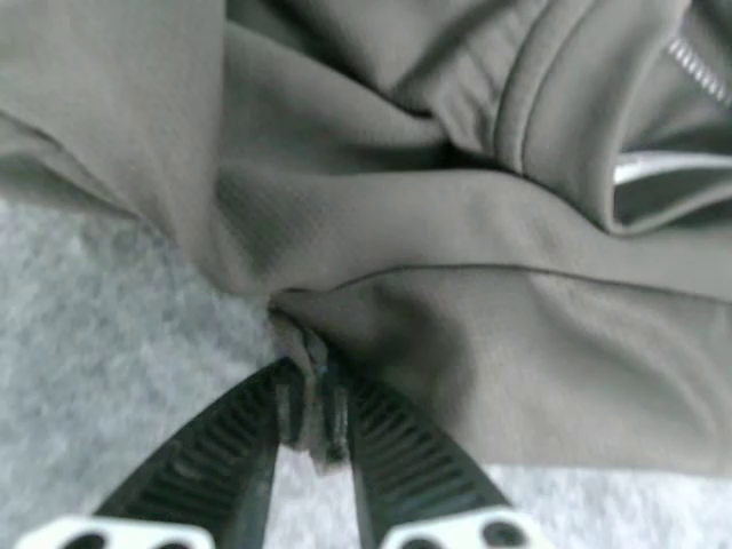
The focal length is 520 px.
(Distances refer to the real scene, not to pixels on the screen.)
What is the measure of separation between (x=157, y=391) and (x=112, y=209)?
0.045m

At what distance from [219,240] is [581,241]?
0.082 meters

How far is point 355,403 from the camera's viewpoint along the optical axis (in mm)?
108

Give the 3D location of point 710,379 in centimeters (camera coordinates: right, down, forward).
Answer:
(8.3, 2.6, 12.3)

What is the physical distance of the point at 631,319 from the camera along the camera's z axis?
12.3cm

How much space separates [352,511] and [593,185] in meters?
0.094

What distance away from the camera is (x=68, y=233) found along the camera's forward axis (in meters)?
0.126

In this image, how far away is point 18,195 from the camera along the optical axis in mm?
121

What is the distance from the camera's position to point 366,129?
115 mm

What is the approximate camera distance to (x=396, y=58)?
0.114 m

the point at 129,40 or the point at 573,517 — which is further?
the point at 573,517

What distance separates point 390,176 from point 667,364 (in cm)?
7.9

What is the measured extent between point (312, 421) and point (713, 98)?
4.81 inches

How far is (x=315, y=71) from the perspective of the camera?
0.368ft

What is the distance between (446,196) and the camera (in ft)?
0.370

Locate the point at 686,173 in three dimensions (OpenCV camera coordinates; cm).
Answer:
(7.9, -2.3, 12.6)

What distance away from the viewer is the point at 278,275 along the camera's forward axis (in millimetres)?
112

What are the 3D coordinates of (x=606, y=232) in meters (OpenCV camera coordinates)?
(0.058, -0.009, 0.122)

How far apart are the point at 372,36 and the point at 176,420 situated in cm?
9.9
